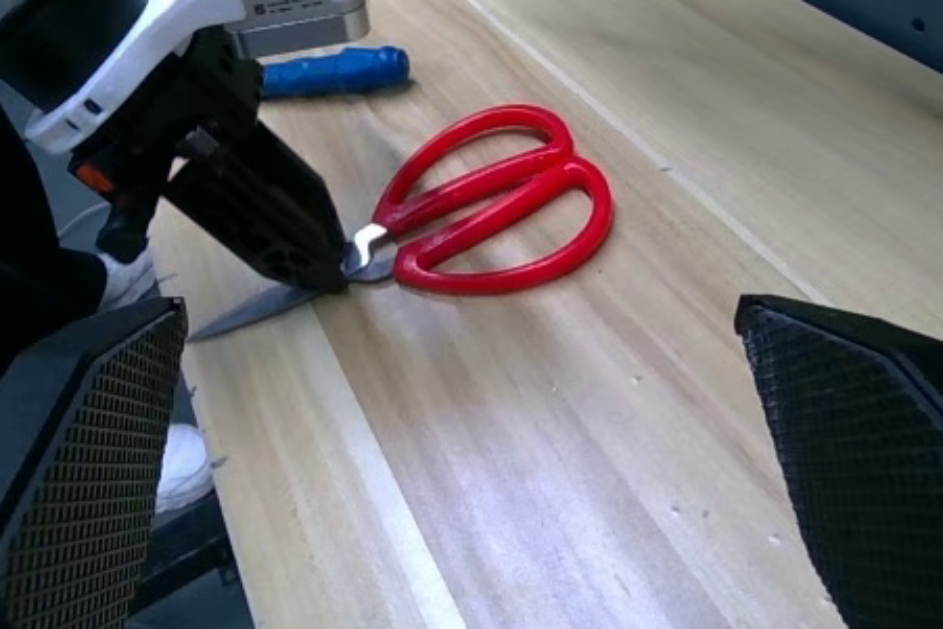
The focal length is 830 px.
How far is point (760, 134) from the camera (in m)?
0.31
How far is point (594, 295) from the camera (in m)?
0.29
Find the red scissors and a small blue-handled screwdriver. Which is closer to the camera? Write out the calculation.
Red scissors: pixel (540, 174), depth ≈ 32.3 cm
Small blue-handled screwdriver: pixel (358, 70), depth ≈ 38.8 cm
Comparison: 32.3 < 38.8
Closer: red scissors
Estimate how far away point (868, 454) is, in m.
0.08
